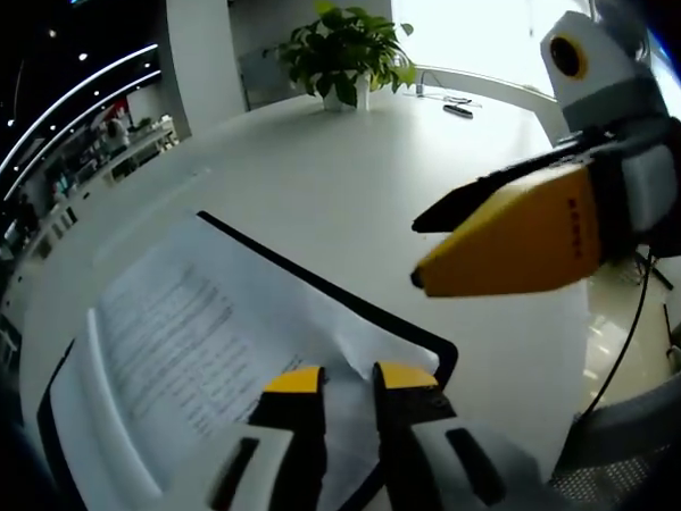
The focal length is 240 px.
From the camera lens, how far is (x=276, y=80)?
7.782ft

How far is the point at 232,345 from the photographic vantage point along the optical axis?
0.436 feet

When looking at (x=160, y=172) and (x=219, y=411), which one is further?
(x=160, y=172)

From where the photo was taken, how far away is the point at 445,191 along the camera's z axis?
246 millimetres

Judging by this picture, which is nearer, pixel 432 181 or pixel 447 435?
pixel 447 435

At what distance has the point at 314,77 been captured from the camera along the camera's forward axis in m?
0.498

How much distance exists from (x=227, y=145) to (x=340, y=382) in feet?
1.877

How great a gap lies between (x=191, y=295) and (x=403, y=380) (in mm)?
167

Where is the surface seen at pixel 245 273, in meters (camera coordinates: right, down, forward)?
(-0.076, 0.014, 0.179)

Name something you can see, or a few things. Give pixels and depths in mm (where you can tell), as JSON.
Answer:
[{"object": "potted plant", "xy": [345, 48]}, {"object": "printed page", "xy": [187, 326], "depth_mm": 144}]

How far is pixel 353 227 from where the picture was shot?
21.5cm

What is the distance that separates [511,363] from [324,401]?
11.4 cm

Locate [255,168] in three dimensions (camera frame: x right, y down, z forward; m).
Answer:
(-0.136, -0.138, 0.346)

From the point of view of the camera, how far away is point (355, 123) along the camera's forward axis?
47.8cm

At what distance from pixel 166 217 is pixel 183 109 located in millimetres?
2511

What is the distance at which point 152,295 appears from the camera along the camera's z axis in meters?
0.168

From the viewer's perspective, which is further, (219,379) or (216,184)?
(216,184)

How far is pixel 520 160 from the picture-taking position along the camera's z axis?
31.6 centimetres
